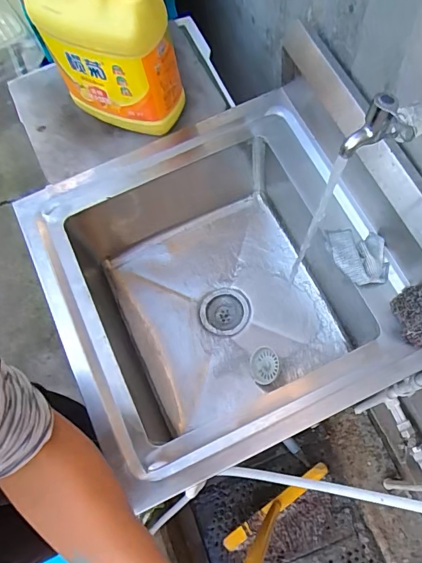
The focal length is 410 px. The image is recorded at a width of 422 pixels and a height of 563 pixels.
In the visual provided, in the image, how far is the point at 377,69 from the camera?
0.631 meters

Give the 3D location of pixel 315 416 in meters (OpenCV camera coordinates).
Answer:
(0.159, 0.207, 0.593)

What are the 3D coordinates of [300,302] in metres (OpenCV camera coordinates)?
(0.193, 0.048, 0.868)

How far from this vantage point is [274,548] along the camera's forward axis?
3.680ft

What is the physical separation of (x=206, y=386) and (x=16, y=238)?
1.120 metres

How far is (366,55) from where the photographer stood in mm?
648

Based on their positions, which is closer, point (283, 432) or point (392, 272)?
point (283, 432)

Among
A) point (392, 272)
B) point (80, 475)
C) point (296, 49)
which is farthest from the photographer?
point (296, 49)

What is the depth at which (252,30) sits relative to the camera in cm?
103.3

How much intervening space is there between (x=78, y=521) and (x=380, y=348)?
48.6cm

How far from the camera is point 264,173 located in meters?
0.910

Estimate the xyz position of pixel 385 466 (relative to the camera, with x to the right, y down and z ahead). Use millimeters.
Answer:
(551, 587, 1199)

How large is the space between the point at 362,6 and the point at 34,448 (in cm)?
71.6

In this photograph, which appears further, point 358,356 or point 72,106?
point 72,106

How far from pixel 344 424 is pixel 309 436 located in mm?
122

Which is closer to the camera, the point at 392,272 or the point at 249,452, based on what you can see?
the point at 249,452

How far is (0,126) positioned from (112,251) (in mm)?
1148

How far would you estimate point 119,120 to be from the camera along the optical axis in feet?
2.695

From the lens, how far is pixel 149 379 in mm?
843

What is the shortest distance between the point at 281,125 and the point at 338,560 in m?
1.217

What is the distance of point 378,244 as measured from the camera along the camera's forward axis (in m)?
0.679

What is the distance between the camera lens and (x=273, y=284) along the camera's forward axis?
89.8 cm

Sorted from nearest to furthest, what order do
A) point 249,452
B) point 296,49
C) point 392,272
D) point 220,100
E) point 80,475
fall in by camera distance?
point 80,475 → point 249,452 → point 392,272 → point 296,49 → point 220,100
